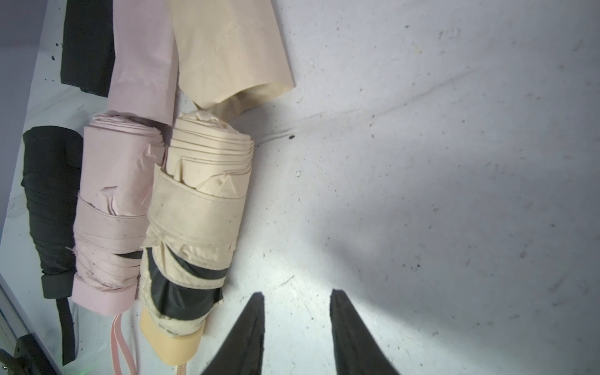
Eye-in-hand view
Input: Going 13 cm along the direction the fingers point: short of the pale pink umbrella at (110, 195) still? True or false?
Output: false
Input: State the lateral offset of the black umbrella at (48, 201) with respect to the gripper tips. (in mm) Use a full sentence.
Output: The left/right displacement of the black umbrella at (48, 201) relative to the tool tip is 249 mm to the left.
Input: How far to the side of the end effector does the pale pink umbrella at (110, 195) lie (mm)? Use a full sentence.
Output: The sideways correction needed to align the end effector with the pale pink umbrella at (110, 195) is 144 mm to the left.
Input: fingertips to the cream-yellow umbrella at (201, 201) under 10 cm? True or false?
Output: true
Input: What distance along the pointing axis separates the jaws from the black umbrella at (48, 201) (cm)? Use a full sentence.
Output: The remaining forward travel before the fingers are even with the black umbrella at (48, 201) is 11.5 cm.
